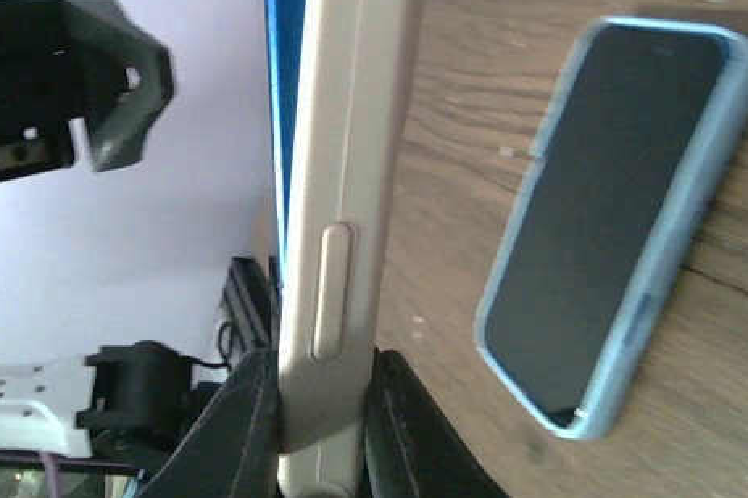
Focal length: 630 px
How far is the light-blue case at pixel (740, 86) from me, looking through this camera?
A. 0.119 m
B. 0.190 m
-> B
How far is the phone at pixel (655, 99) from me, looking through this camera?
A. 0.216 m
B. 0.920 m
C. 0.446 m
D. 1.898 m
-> A
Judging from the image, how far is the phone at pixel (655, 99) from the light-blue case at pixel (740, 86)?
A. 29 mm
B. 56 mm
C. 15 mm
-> A
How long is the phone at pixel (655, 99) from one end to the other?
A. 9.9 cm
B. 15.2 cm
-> B
